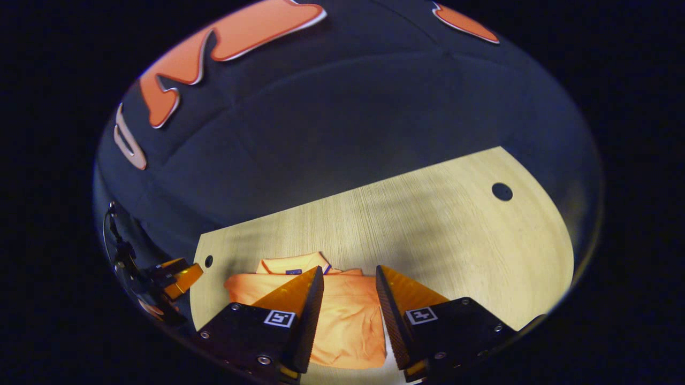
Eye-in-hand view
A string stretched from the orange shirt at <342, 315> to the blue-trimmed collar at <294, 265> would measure 14.0 centimeters.
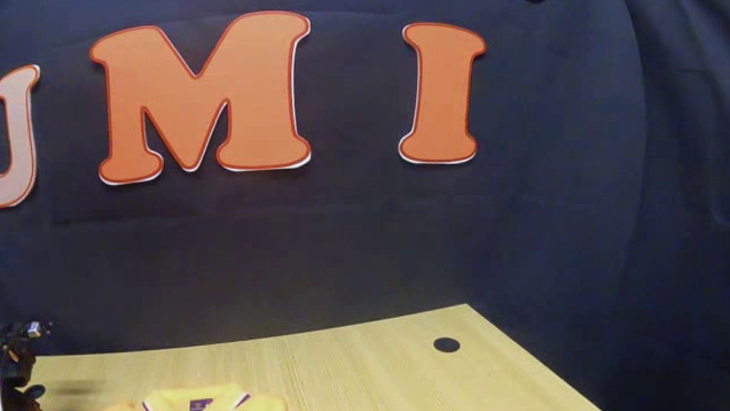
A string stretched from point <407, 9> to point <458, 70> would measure 15.4 centimeters.
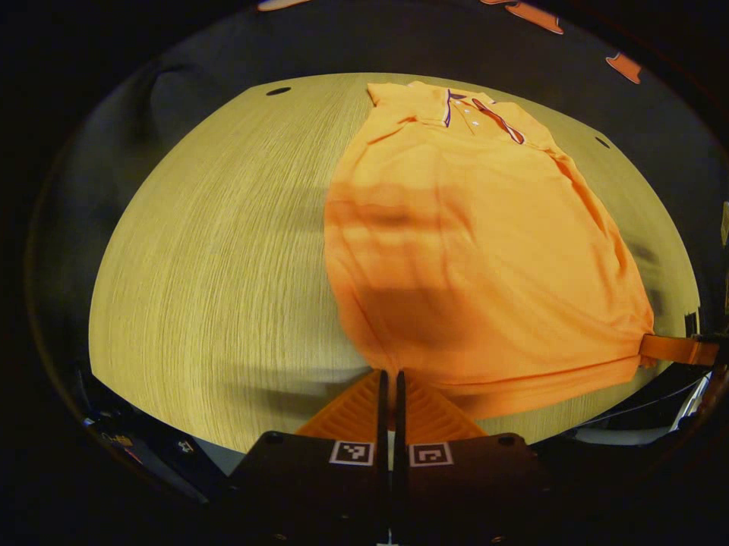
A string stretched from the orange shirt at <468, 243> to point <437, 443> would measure 14.6 centimeters.
